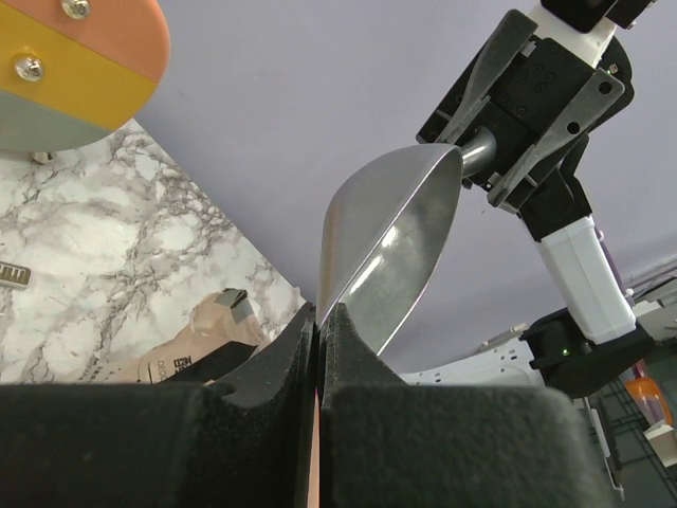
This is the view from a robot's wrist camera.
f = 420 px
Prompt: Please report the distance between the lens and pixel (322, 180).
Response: 752mm

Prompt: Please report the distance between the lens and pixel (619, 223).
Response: 725mm

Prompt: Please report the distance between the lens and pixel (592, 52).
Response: 271mm

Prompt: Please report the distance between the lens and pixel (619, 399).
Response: 2198mm

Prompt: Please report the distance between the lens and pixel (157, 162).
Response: 666mm

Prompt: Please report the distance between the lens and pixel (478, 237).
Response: 776mm

